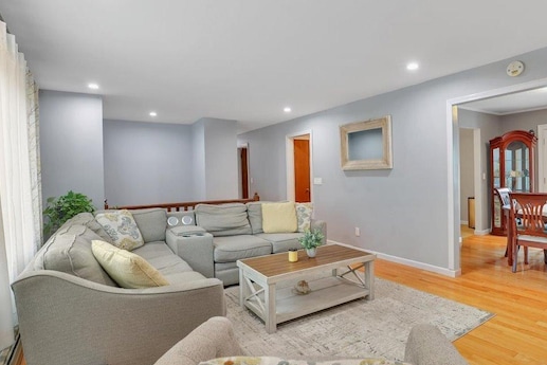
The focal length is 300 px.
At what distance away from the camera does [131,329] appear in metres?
1.56

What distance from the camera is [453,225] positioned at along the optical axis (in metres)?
3.52

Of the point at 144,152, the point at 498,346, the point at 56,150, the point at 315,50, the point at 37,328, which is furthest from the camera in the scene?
the point at 144,152

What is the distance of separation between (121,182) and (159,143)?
42.3 inches

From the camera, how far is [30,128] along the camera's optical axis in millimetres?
3070

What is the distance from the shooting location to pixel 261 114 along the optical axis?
5.78 metres

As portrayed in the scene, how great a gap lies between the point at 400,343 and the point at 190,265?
7.05ft

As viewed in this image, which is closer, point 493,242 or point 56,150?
point 56,150

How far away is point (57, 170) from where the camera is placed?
4049 mm

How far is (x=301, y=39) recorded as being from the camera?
260 centimetres

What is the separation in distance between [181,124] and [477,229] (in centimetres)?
648

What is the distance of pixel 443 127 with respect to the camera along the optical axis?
3570 mm

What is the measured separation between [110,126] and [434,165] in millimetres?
5823

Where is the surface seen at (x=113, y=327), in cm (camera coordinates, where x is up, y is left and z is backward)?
(-71, 77, -154)

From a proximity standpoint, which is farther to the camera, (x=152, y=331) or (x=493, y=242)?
(x=493, y=242)

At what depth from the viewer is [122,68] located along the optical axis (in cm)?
331

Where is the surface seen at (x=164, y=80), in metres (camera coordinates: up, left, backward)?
(1.21, 1.28, -3.73)

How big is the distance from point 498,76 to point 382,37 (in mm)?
1529

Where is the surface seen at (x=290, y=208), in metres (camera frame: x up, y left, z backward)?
(-0.37, -0.25, -4.31)

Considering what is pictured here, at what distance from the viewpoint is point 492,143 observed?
18.5ft

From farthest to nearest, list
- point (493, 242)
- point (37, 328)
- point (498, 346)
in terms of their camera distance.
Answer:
point (493, 242) → point (498, 346) → point (37, 328)

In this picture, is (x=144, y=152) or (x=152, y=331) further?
(x=144, y=152)

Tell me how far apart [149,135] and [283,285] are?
465 centimetres
